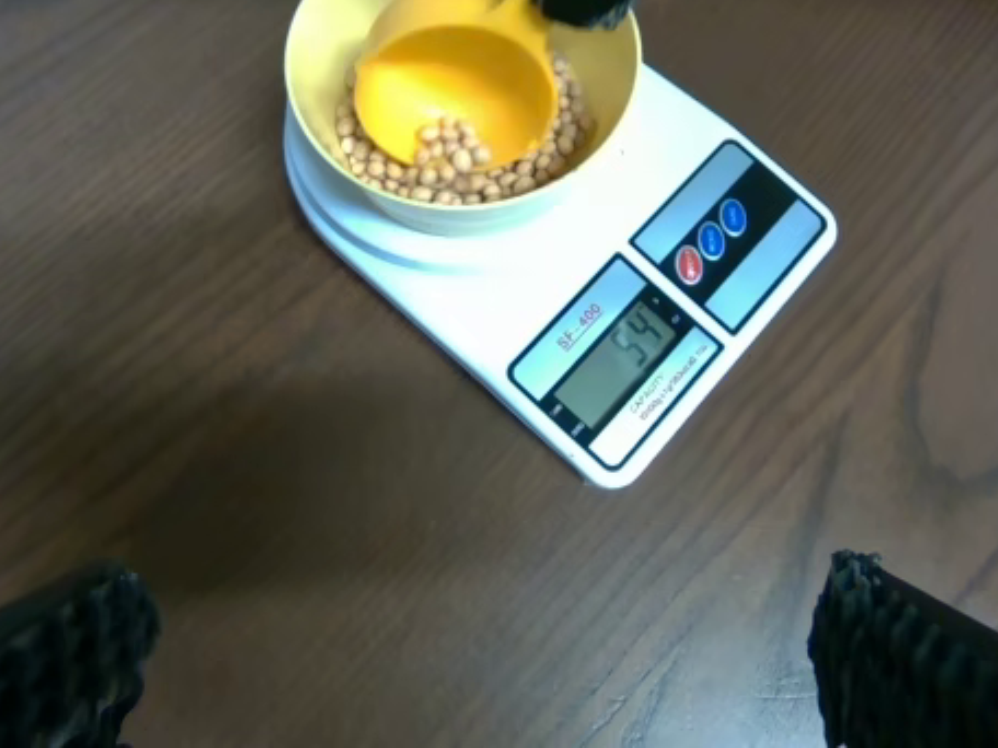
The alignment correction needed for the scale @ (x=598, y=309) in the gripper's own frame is 4 cm to the right and 3 cm down.
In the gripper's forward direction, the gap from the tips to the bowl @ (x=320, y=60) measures 20 cm.
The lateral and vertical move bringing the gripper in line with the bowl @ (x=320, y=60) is 6 cm to the left and 6 cm up.
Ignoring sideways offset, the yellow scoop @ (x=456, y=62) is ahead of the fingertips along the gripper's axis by 18 cm.
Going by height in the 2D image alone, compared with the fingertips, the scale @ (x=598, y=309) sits higher.
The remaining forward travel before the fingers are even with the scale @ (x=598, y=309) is 18 cm.
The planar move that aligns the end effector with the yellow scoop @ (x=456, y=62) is 1 cm to the left and 6 cm up.
